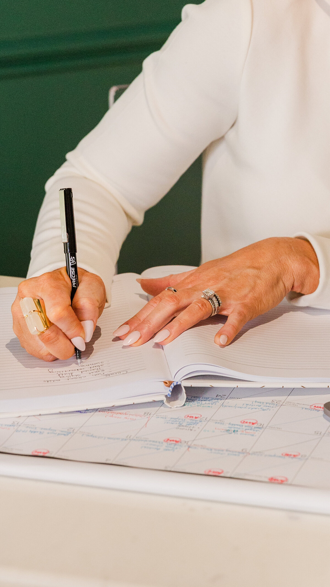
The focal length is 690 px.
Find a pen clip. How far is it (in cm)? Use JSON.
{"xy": [63, 216], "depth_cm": 53.3}
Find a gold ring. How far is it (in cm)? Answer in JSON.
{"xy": [34, 315], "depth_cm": 50.3}
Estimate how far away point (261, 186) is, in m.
0.716
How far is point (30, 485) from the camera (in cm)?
41.2
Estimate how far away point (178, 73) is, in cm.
67.9
